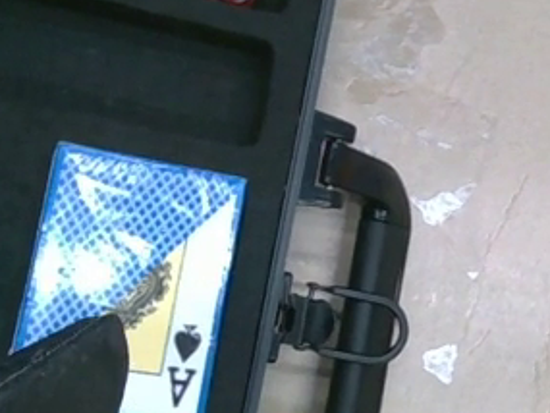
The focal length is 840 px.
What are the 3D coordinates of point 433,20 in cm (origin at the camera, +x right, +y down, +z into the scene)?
(7.4, -8.6, 37.9)

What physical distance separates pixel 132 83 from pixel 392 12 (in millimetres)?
125

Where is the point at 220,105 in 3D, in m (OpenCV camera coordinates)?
(-0.020, -0.040, 0.334)

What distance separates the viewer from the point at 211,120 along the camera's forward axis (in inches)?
13.14

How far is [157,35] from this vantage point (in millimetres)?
333

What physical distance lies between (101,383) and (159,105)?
20.2cm

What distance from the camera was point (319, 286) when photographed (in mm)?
334

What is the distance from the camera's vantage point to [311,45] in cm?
32.0

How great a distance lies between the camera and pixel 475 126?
1.240 feet

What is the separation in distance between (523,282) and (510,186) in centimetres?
4.5

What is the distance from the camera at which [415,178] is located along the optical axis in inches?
14.71

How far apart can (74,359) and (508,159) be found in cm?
28.8

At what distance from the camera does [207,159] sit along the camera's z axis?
311 mm

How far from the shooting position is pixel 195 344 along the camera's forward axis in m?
0.30

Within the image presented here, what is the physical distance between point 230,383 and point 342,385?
5.7 cm

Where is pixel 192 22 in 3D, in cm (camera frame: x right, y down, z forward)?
(-2.9, -6.8, 31.4)

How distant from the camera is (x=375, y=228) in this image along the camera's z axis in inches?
13.66
